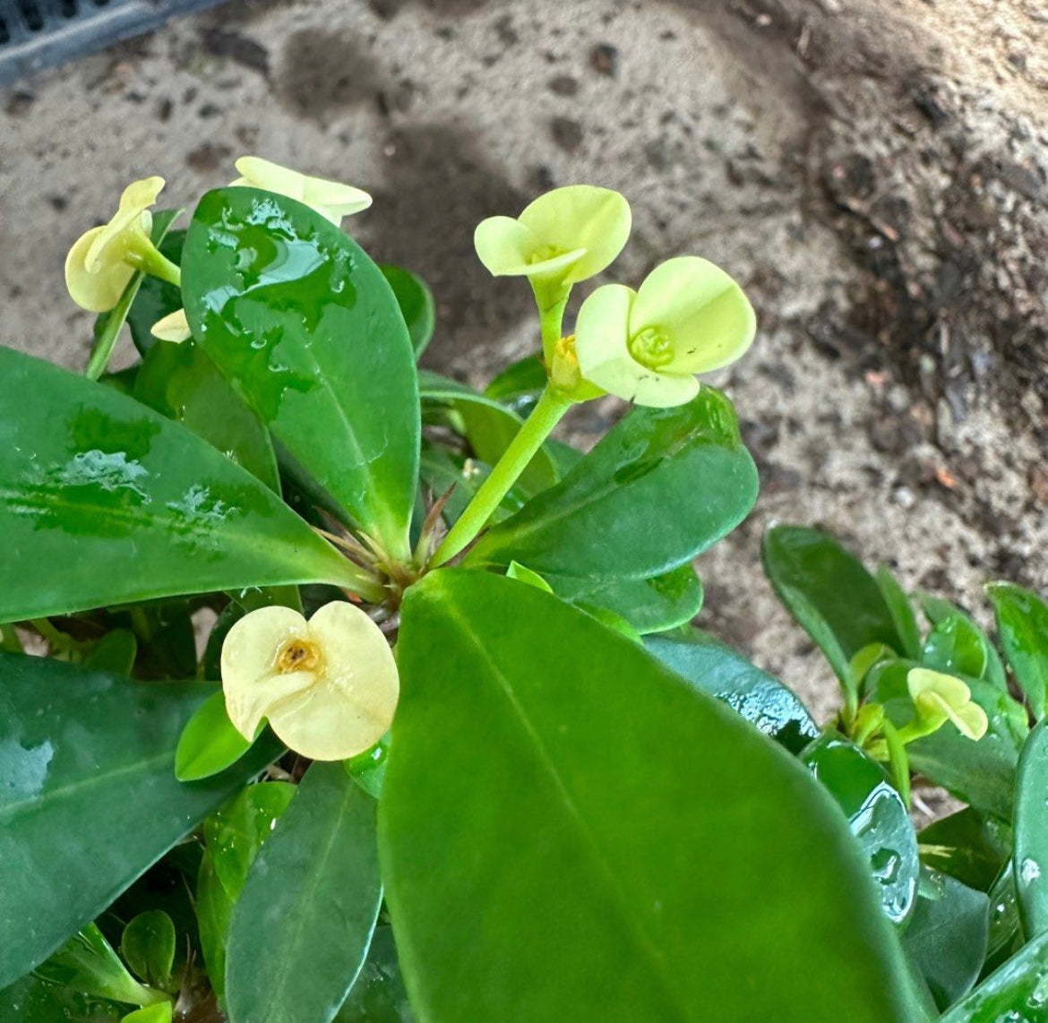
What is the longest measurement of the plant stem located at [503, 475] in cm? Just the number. 2.5
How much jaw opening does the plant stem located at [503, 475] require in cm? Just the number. 0.3
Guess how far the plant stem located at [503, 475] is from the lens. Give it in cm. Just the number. 18.0
